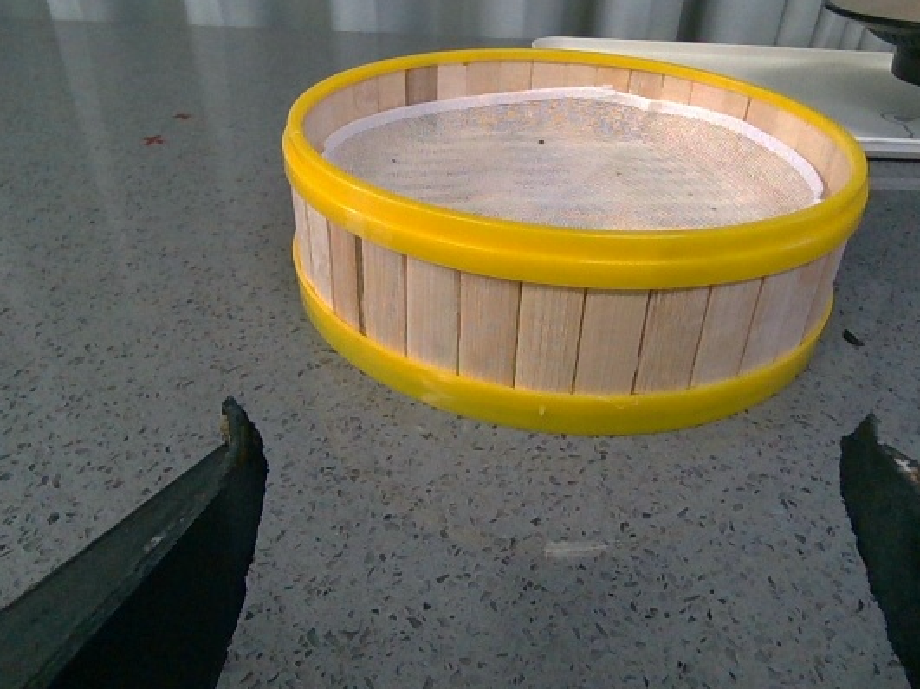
<question>What distance separates the yellow-rimmed wooden steamer basket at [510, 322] from the camera?
Options: 15.5 inches | 7.6 inches | 5.3 inches | 10.9 inches</question>
<answer>7.6 inches</answer>
